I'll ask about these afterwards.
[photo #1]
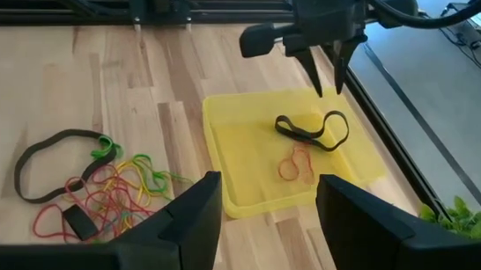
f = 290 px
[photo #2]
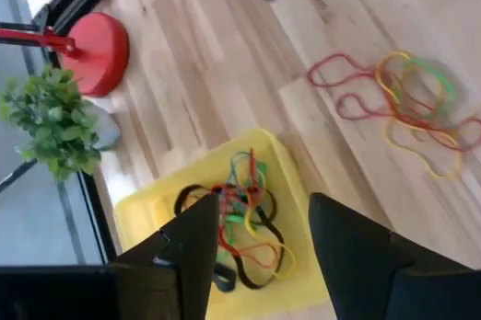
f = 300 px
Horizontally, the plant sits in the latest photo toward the left.
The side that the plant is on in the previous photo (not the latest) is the right.
